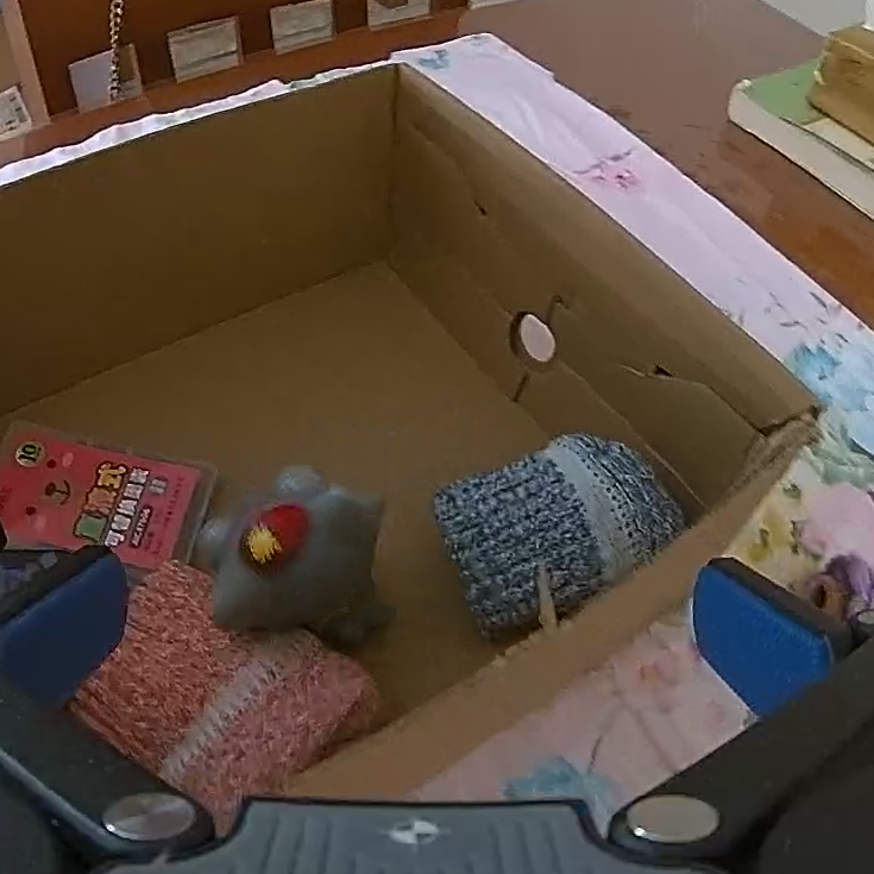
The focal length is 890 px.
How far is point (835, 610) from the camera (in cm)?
27.1
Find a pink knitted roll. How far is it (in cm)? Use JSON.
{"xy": [217, 693], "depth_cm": 24.0}
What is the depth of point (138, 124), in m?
0.491
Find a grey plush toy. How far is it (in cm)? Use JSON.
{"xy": [300, 551], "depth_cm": 23.9}
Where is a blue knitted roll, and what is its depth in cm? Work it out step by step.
Location: (557, 532)
Endpoints: (457, 573), (664, 482)
Apparent size = sqrt((664 - 457)**2 + (573 - 482)**2) = 226 px
True size ~ 7.8 cm
Depth = focal length * true size / apparent size = 890 * 7.8 / 226 = 30.7 cm
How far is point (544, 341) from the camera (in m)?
0.351
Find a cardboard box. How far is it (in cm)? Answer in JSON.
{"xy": [205, 181], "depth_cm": 32.5}
